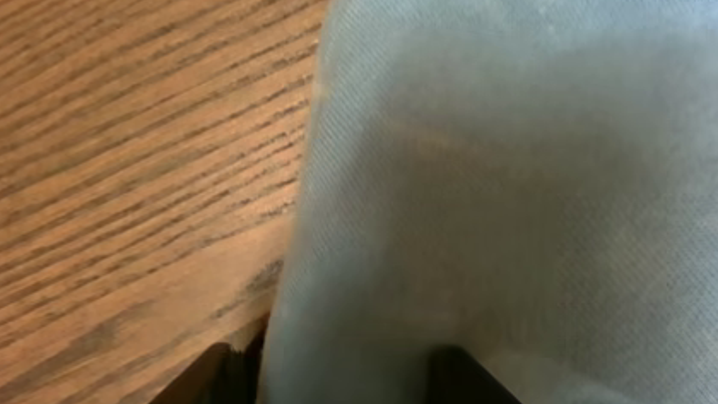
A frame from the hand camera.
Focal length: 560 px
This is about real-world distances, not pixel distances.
How far is point (635, 59) located from point (525, 199)? roughly 30 millimeters
How far from the camera would you say point (525, 199) is? roughly 99 millimeters
Find the distance between point (455, 214) and the camera. roughly 100 millimeters
From this vantage point, how far off is point (464, 310)? roughly 100 millimeters
Is distance camera to point (635, 59) smaller than 200 millimeters? True or false? true
Using depth, how far is point (16, 355) from point (70, 355)? roughly 13 millimeters
So how far away from us is point (70, 355) in this picture? roughly 124 millimeters
